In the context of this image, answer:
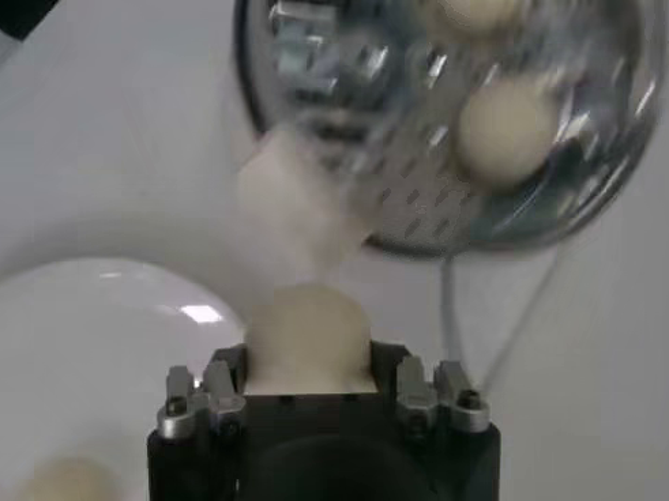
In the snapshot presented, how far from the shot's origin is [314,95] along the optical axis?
1.052ft

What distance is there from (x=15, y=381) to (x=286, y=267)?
0.266 meters

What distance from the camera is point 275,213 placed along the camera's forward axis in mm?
267

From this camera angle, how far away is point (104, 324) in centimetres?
39.6

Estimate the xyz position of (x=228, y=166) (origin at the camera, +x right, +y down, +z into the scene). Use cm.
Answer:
(-10.7, -8.4, 44.7)

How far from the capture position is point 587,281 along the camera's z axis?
58.8 cm

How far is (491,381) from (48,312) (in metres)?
0.476

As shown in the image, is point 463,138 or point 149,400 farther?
point 149,400

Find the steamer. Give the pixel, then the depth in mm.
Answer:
[461, 123], 359 mm

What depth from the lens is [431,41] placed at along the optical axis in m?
0.352

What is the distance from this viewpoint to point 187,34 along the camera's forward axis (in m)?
0.434

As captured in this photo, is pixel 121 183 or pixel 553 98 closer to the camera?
pixel 553 98

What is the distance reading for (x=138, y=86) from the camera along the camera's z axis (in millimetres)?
418

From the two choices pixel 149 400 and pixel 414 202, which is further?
pixel 149 400

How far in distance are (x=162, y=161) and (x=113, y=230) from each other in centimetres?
8.1

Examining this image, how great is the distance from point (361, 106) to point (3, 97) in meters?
0.318

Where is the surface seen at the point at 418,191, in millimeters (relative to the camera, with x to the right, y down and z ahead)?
(64, -45, 351)

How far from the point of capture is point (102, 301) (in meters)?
0.393
